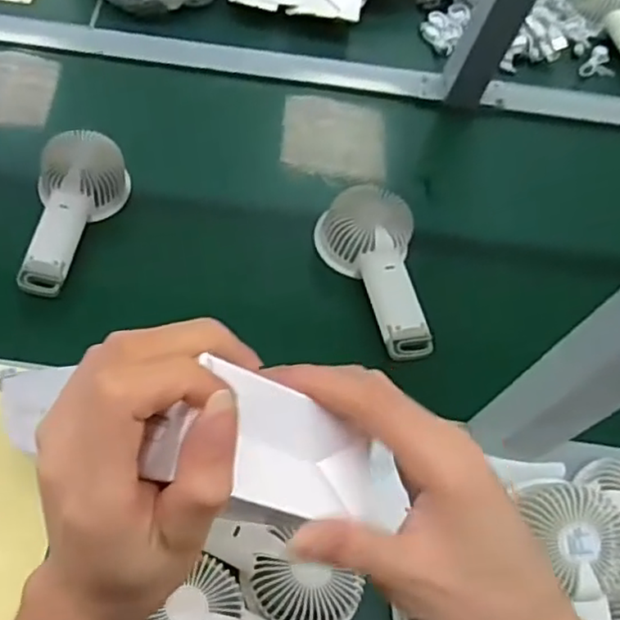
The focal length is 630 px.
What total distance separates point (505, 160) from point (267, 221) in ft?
0.885

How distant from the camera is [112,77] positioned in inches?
28.15

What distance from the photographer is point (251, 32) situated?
80.0 centimetres

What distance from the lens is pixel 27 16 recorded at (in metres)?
0.740

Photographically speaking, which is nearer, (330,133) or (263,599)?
(263,599)

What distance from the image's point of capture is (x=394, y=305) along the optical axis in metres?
0.602

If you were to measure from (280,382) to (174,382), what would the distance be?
60 mm

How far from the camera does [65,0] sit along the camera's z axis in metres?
0.754

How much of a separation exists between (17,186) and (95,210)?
3.30 inches

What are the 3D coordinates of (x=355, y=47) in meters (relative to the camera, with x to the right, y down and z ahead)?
(0.035, -0.291, 0.824)

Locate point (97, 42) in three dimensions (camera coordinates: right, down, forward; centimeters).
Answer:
(-25.1, -29.4, 73.7)

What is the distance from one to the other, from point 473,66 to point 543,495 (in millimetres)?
474

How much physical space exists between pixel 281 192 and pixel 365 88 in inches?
6.79

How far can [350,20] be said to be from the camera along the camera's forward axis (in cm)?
80.3

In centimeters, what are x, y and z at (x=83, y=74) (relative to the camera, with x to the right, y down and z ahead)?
(-25.9, -25.4, 71.1)

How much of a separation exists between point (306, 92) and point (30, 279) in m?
0.387

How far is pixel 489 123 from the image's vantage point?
0.793 metres

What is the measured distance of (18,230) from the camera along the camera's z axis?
0.596m

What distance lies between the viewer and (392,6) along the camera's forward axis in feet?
2.787
